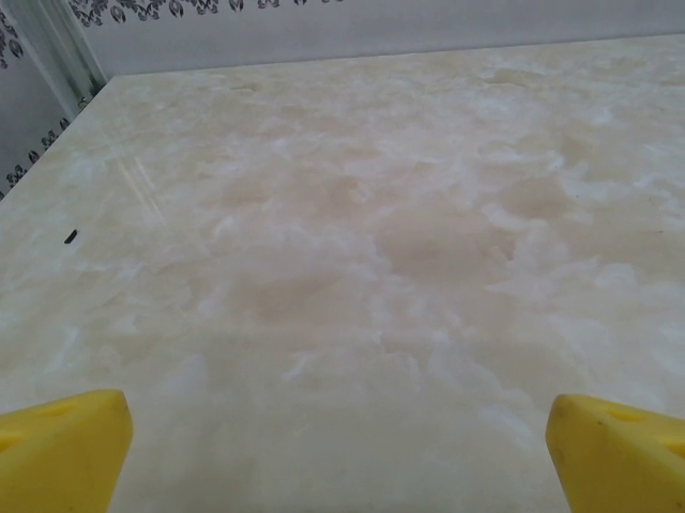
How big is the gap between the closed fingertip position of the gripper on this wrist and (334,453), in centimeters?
7.4

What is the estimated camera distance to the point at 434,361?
17.7cm

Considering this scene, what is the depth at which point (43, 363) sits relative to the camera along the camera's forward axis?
199 millimetres

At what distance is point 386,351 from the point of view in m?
0.183

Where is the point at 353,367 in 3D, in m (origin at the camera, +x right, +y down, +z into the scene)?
(0.008, 0.046, 0.180)

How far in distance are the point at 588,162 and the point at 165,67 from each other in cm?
40.0

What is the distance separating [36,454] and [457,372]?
14.5 cm

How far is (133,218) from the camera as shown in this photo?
264 millimetres

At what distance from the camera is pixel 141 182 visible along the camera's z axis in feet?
0.949

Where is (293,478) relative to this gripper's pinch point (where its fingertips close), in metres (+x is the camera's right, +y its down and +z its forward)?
(-0.016, 0.046, 0.060)

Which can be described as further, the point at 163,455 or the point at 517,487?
the point at 163,455

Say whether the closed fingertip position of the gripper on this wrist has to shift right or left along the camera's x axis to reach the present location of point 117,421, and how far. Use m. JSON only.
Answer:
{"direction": "left", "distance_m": 0.048}

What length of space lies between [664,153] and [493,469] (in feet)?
0.727

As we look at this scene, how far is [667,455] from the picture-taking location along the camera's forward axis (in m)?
0.065

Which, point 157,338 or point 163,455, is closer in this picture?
point 163,455

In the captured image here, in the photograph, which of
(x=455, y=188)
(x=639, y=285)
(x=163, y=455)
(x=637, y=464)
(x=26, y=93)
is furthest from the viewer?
(x=26, y=93)

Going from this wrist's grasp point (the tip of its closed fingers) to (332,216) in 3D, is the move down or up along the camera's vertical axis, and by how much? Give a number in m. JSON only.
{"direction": "up", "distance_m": 0.059}

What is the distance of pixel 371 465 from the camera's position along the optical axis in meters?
0.153

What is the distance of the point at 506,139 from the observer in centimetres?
27.6

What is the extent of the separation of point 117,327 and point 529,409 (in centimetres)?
19.0

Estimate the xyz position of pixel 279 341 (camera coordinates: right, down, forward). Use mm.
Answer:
(-25, 37, 192)

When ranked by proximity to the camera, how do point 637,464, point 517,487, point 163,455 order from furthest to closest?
point 163,455, point 517,487, point 637,464

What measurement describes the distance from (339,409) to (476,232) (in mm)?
118

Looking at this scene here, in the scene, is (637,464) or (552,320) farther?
(552,320)

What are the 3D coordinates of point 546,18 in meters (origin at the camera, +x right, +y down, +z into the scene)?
(0.182, -0.209, 0.359)

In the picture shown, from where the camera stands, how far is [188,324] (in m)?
0.204

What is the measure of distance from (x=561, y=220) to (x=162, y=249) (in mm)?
221
